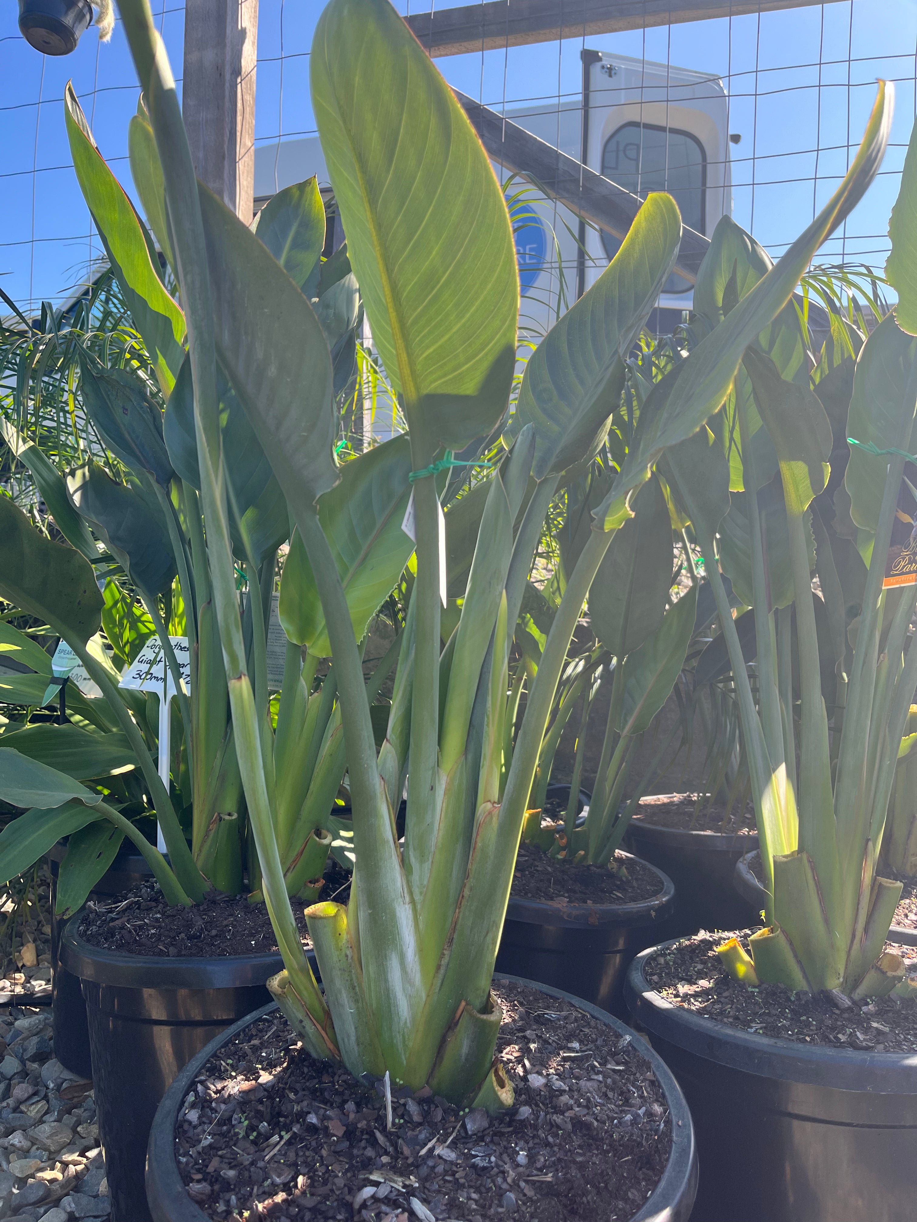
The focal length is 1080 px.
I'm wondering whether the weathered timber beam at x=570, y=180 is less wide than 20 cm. yes
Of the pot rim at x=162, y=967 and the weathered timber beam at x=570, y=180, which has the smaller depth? pot rim
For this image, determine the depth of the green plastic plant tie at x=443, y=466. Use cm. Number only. 80.2
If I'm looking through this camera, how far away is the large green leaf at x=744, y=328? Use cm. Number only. 73.8
